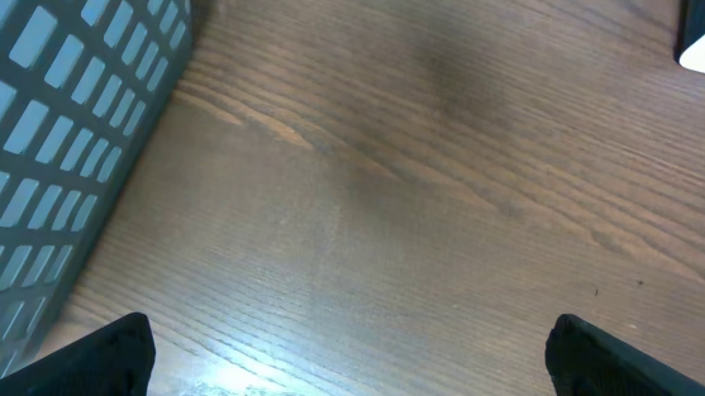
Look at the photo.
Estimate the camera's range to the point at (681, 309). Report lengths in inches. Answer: Around 13.2 in
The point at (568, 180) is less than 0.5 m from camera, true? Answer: Yes
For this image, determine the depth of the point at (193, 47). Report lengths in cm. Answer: Around 35.5 cm
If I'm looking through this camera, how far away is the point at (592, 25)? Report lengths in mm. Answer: Around 372 mm
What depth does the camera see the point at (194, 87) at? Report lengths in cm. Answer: Around 35.0 cm
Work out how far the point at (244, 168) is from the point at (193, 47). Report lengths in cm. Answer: Around 12.0 cm
